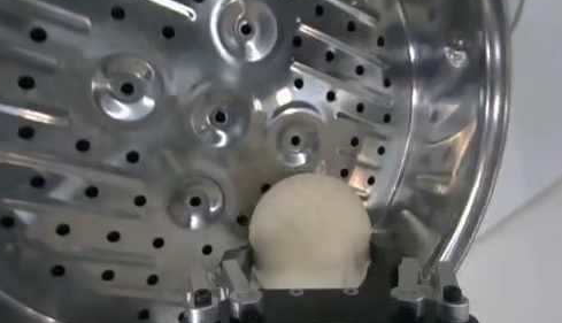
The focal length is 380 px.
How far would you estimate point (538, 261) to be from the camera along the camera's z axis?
483 millimetres

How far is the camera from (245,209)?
0.789ft

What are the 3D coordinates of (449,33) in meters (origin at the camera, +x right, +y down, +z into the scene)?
(0.105, -0.079, 0.231)

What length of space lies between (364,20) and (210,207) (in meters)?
0.15

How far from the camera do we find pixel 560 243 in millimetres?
497

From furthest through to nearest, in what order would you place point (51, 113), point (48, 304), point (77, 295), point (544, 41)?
point (544, 41) > point (48, 304) > point (77, 295) > point (51, 113)

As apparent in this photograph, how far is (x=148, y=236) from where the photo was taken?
218 millimetres

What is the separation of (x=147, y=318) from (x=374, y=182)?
0.18 meters

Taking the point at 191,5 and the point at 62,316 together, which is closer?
the point at 191,5

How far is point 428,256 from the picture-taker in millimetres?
246

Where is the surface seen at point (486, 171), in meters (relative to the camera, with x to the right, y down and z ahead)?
(0.123, 0.006, 0.220)

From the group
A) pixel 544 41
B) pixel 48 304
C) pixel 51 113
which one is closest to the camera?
pixel 51 113

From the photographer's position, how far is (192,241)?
0.806ft

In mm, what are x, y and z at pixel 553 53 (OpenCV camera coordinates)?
(399, -158, 535)

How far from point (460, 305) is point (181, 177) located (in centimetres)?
15.6

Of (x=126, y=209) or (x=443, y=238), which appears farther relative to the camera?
(x=443, y=238)

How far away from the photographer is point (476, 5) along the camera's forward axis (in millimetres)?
209

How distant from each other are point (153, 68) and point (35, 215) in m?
0.09

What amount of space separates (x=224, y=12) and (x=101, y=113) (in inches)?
3.34

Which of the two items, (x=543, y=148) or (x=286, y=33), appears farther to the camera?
(x=543, y=148)

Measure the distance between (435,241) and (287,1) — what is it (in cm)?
17.7

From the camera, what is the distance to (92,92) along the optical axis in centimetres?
19.3

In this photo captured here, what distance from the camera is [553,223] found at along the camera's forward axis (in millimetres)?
532
